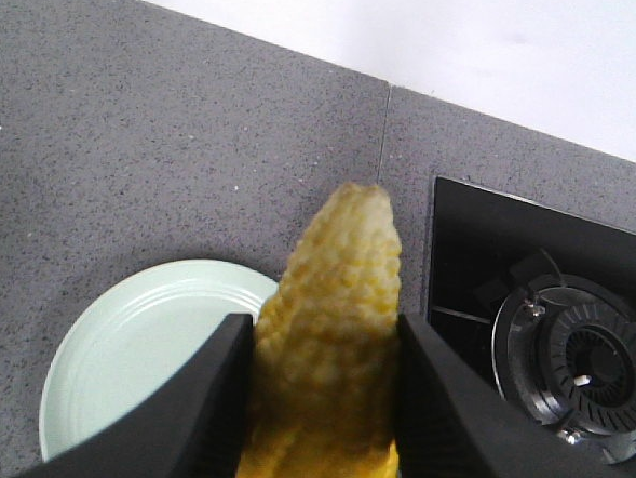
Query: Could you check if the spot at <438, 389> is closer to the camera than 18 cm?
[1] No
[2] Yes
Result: 2
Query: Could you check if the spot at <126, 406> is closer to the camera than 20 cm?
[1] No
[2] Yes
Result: 1
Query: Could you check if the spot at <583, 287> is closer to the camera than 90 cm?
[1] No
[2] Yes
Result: 2
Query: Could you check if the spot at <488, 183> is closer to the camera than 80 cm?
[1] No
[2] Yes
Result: 2
